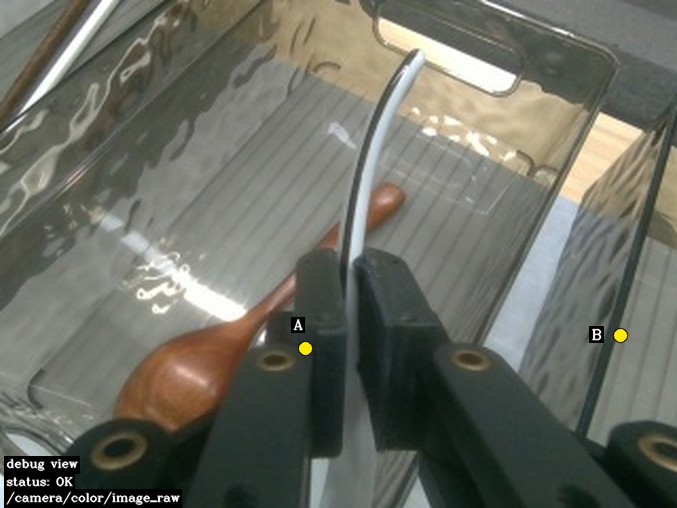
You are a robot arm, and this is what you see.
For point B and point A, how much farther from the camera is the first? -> ~6.3 inches.
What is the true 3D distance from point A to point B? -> ~8.5 inches.
